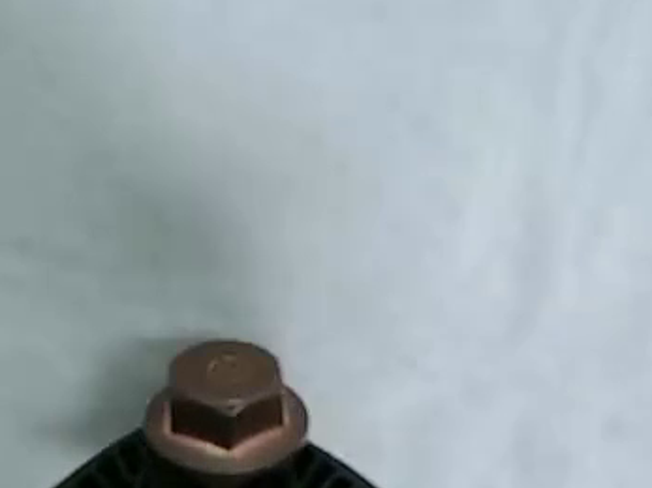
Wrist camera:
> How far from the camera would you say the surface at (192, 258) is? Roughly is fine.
Around 12 centimetres.
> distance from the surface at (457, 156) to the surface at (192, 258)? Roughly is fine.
They're about 4 centimetres apart.
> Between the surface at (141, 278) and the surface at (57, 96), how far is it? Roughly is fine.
Close to 3 centimetres.
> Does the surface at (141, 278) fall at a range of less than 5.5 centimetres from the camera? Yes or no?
no
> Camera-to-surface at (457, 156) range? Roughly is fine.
12 centimetres from the camera.
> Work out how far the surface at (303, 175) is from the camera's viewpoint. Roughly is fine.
It's roughly 12 centimetres from the lens.
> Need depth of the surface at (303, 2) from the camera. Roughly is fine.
Looks like 11 centimetres.
